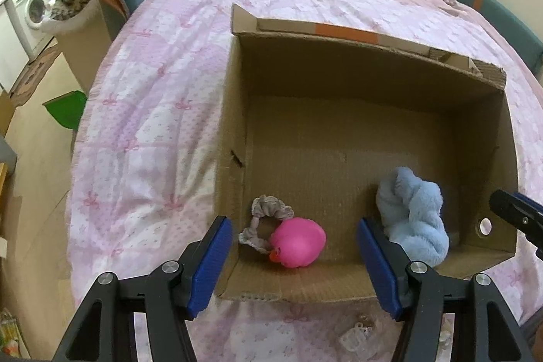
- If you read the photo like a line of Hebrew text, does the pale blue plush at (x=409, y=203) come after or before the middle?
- Before
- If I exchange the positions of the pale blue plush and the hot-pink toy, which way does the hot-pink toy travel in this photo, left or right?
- Right
